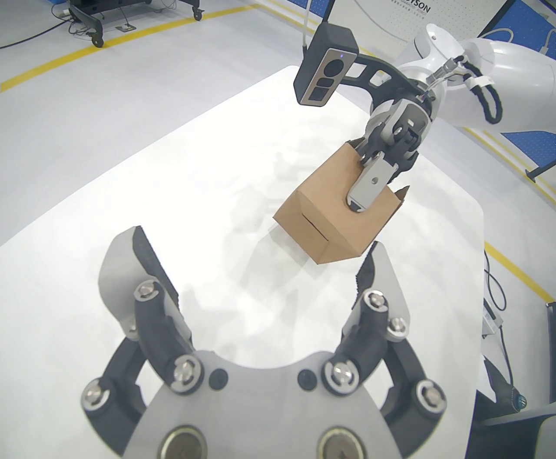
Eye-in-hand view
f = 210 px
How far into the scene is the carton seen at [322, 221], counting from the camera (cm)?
19.3 cm

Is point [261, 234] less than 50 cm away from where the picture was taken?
yes

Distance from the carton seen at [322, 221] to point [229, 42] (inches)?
88.5 in

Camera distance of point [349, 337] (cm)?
7.3 cm

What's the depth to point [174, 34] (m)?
1.580 m

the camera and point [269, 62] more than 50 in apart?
yes

